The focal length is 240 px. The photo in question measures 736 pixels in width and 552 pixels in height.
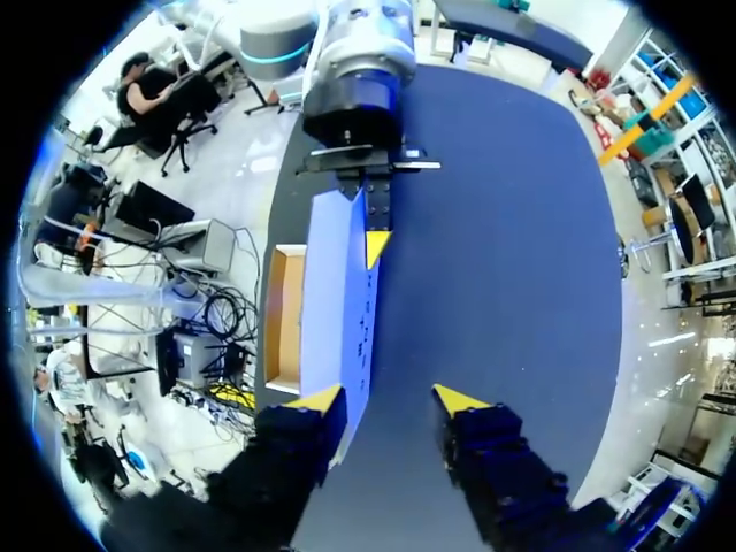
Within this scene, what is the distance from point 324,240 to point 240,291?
3.530ft

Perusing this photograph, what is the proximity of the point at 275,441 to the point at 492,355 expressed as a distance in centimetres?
32.6

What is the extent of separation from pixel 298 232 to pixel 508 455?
372mm

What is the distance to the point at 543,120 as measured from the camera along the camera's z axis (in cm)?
36.2

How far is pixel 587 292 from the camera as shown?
1.071ft

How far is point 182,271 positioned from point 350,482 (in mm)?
1188

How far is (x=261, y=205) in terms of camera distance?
45.67 inches

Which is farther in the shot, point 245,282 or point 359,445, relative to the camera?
point 245,282

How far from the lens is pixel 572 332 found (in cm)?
32.1

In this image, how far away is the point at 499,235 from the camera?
340mm

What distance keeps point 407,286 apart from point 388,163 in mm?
186

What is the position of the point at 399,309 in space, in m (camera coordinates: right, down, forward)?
(0.020, 0.020, 0.333)

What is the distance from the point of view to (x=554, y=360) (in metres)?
0.319

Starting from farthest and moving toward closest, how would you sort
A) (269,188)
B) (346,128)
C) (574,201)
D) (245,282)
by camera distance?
(269,188) > (245,282) > (574,201) > (346,128)

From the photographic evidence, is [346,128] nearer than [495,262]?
Yes

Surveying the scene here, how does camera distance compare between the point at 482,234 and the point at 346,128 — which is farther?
the point at 482,234

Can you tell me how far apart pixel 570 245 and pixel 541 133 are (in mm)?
267

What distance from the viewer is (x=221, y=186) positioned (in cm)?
119.5

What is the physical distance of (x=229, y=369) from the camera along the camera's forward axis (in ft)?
3.182

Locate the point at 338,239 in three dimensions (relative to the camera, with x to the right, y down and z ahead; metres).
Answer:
(-0.032, -0.038, 0.160)

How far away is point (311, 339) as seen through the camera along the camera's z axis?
156mm

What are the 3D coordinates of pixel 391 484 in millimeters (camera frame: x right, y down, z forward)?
(11, 313, 309)

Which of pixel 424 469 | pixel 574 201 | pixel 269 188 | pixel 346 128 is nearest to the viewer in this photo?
pixel 346 128
